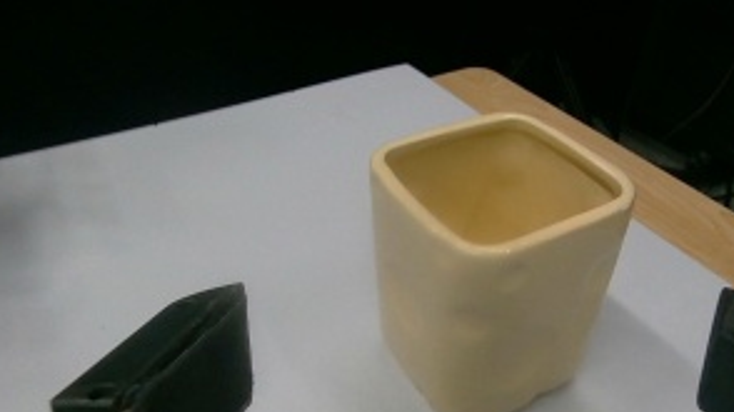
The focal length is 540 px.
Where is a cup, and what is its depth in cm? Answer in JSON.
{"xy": [500, 273], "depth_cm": 17.9}
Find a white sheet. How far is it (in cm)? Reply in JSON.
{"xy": [81, 240], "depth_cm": 34.9}
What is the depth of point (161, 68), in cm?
59.7
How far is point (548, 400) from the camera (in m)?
0.265
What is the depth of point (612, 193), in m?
0.209
